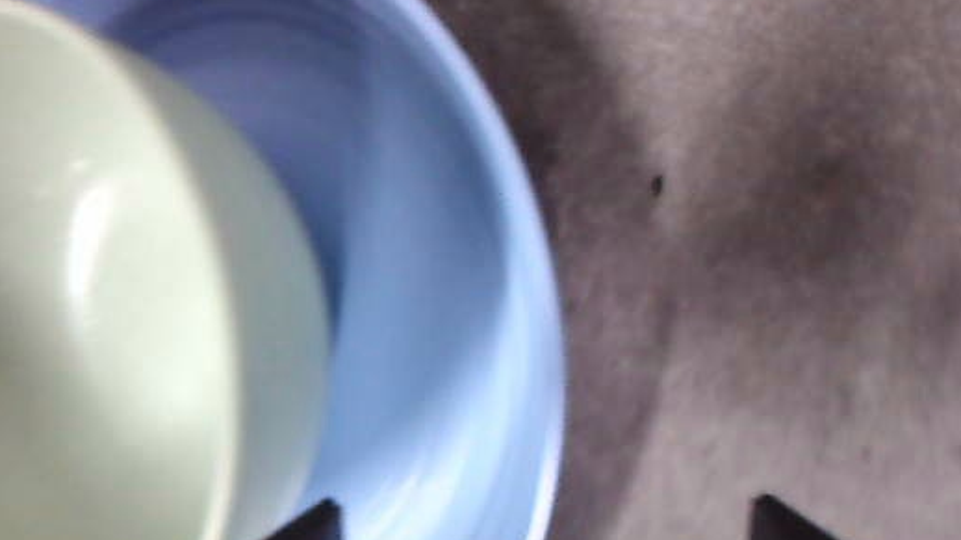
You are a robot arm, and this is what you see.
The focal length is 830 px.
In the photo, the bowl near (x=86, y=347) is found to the left of the gripper.
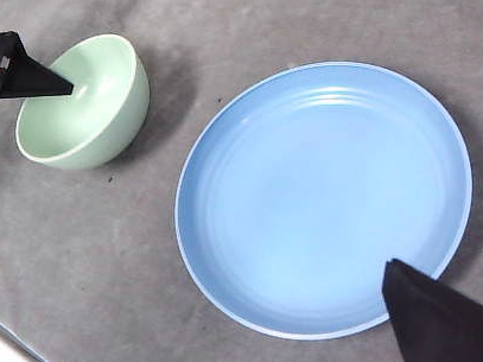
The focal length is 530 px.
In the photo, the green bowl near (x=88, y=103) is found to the left of the gripper.
